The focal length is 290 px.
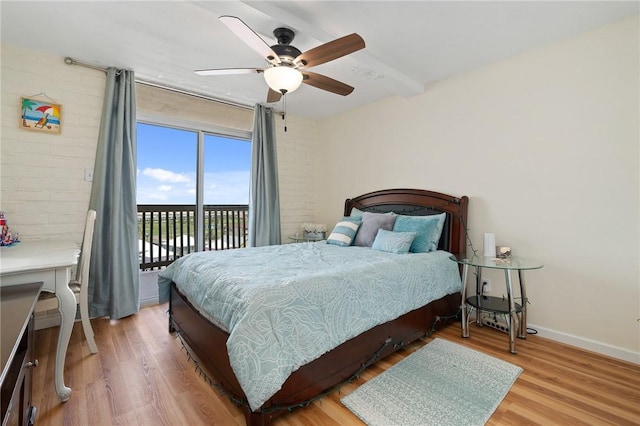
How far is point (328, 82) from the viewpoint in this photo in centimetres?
234

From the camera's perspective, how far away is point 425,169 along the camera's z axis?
3.28m

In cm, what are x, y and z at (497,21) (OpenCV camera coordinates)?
(132, -142, 212)

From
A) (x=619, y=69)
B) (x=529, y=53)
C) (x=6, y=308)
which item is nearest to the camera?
(x=6, y=308)

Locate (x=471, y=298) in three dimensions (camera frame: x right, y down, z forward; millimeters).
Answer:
(1402, 791, 2645)

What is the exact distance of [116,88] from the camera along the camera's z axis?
2.90 meters

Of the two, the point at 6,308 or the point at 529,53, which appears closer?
the point at 6,308

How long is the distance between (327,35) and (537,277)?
2694 millimetres

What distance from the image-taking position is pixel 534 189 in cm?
249

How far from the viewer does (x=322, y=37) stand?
219cm

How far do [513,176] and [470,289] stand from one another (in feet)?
3.92

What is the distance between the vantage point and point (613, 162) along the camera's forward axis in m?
2.13

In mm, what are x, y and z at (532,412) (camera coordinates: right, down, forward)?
(1157, 1086, 1556)

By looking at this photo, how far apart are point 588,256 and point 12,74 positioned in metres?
5.02

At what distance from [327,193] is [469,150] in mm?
2188

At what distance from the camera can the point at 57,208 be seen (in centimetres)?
268

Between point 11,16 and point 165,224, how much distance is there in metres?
2.55

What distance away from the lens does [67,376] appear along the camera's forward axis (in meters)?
1.88

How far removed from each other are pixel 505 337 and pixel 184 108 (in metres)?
4.12

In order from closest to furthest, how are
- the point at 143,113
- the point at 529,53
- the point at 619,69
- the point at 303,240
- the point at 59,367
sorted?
the point at 59,367, the point at 619,69, the point at 529,53, the point at 143,113, the point at 303,240

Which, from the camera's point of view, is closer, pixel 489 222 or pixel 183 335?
pixel 183 335

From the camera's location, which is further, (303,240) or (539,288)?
(303,240)

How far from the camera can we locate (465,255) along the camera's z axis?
289cm
